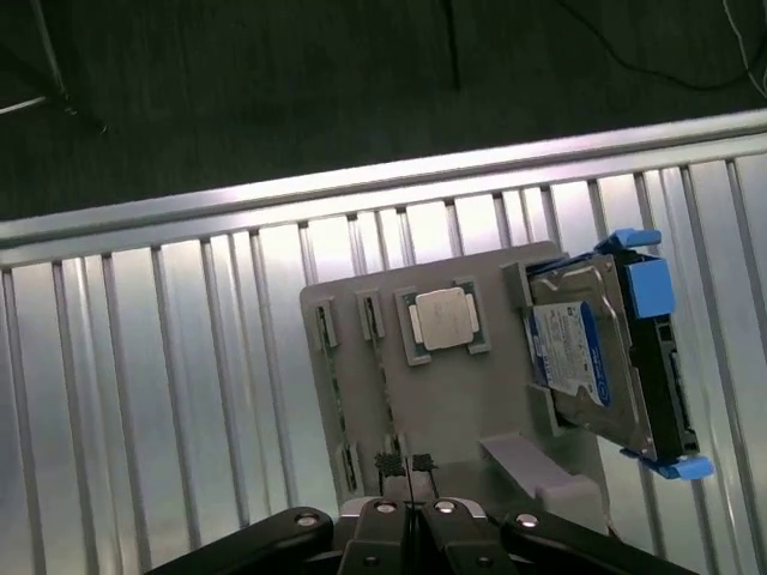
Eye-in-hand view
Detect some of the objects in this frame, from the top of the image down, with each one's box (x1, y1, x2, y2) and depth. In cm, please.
1. hard drive: [526, 230, 699, 466]; 24.6 cm
2. gray plastic board: [301, 242, 604, 500]; 36.3 cm
3. gray plastic block: [502, 262, 533, 308]; 34.5 cm
4. gray plastic block: [453, 276, 491, 355]; 35.7 cm
5. gray plastic block: [394, 286, 431, 367]; 35.5 cm
6. gray plastic block: [356, 289, 385, 341]; 34.7 cm
7. gray plastic block: [308, 298, 338, 352]; 34.5 cm
8. gray plastic block: [527, 385, 575, 438]; 33.8 cm
9. gray plastic block: [481, 434, 608, 534]; 22.8 cm
10. gray plastic block: [332, 444, 364, 501]; 33.9 cm

